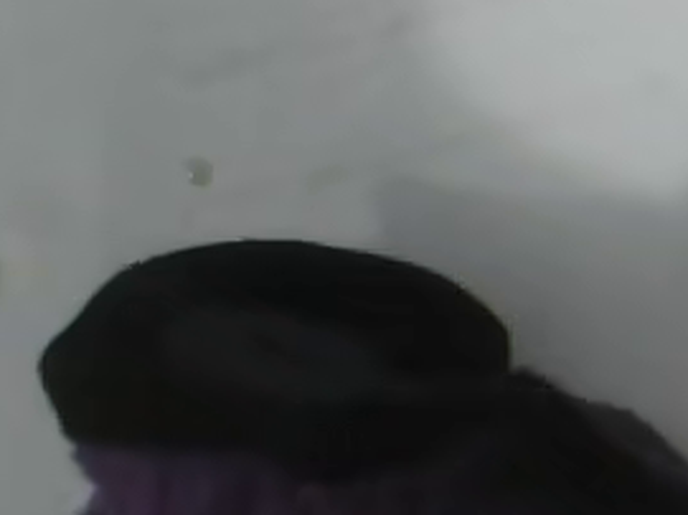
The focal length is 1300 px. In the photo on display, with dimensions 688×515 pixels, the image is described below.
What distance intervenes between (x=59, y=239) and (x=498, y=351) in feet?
0.213

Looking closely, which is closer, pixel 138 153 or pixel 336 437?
pixel 336 437

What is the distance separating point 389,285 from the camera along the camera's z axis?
14.3 centimetres

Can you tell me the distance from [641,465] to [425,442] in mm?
22

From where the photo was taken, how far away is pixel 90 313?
14.5 centimetres

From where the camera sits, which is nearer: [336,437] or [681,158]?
[336,437]

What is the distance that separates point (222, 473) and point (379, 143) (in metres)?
0.050

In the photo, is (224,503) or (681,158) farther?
(681,158)

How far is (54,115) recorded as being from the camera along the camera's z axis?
0.174m

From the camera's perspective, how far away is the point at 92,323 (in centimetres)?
14.3

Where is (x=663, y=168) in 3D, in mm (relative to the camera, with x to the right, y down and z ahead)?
(37, -10, 149)

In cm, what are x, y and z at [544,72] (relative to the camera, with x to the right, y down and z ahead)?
(2.3, -2.2, 15.2)

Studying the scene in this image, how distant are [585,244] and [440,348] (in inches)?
1.12

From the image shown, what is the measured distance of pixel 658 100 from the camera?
0.487 ft

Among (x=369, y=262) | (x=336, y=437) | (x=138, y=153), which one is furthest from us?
(x=138, y=153)

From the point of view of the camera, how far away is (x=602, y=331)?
0.154 m

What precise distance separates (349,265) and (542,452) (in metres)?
0.035

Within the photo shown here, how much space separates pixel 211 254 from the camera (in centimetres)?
14.8

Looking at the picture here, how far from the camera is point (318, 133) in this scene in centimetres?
16.2

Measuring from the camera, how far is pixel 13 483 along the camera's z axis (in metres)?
0.185

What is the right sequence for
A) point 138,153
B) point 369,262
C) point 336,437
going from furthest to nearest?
point 138,153 → point 369,262 → point 336,437

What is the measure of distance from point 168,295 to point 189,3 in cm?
4.2

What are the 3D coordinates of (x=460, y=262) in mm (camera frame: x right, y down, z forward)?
(14, 1, 159)
